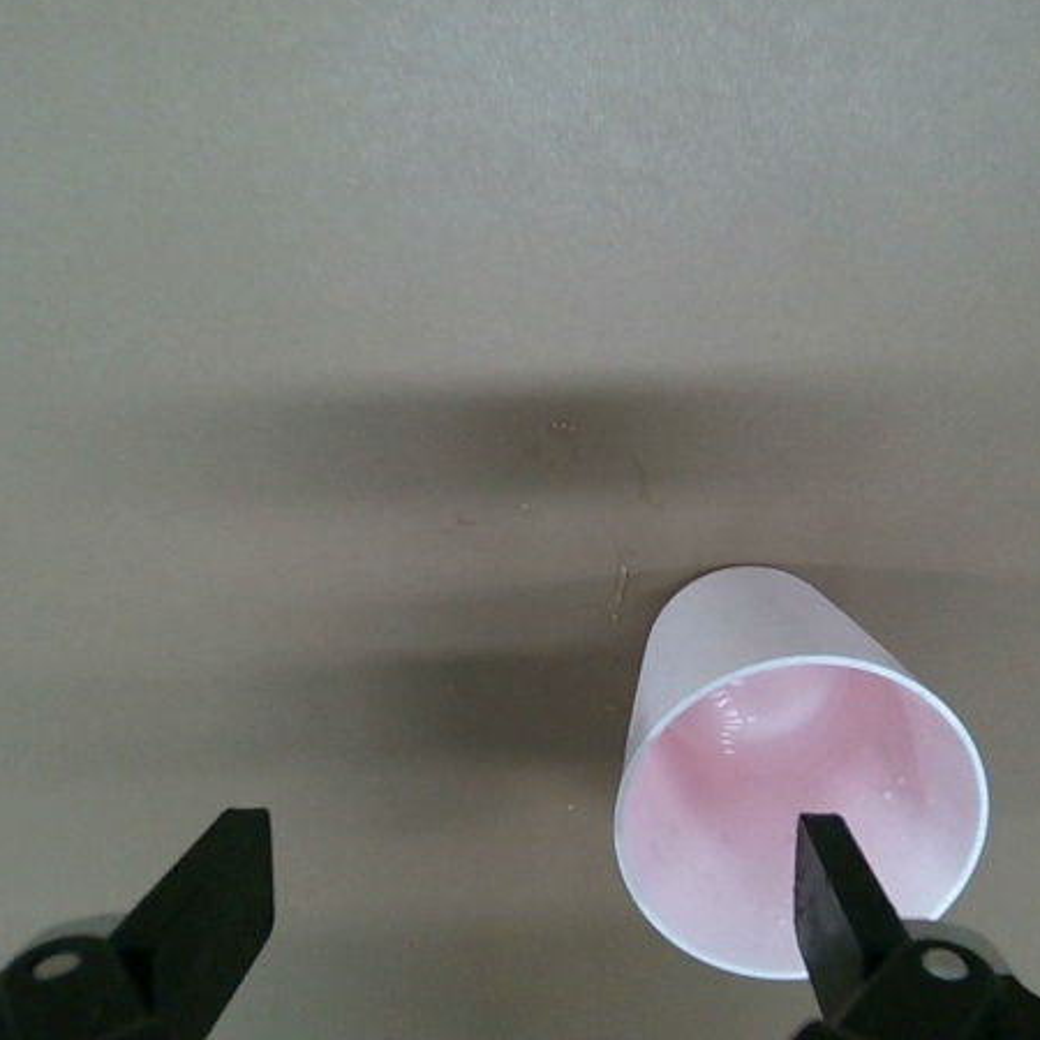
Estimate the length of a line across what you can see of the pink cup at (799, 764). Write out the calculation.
True size ≈ 7.8 cm
Endpoints: (656, 925), (893, 659)
Size in the image = √((893 - 656)² + (925 - 659)²) = 356 px
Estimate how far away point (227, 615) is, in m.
0.26
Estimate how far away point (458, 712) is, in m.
0.27
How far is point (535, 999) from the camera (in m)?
0.29
